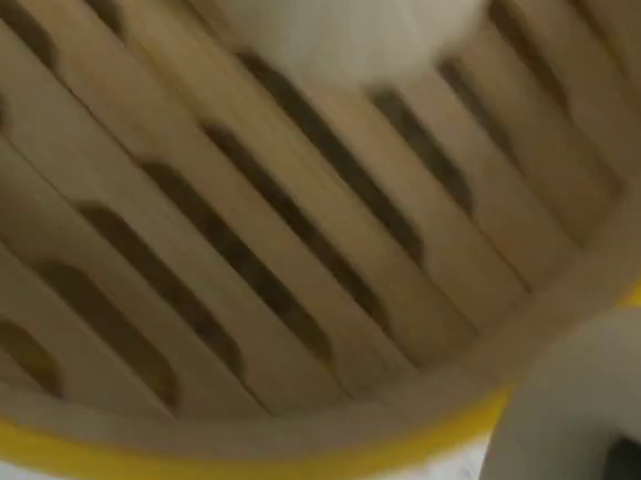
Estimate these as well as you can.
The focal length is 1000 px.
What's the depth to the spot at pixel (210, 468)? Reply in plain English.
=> It's 6.1 inches away.
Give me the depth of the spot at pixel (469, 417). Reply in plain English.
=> Roughly 6.4 inches.
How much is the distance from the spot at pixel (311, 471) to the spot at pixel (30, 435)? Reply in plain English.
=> I get 1.7 inches.
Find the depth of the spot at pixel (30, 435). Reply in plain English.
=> Estimated at 6.0 inches.
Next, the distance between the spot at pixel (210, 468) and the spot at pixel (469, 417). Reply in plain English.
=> Around 1.7 inches, point to point.
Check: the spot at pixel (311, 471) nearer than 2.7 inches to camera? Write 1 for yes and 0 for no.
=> 0
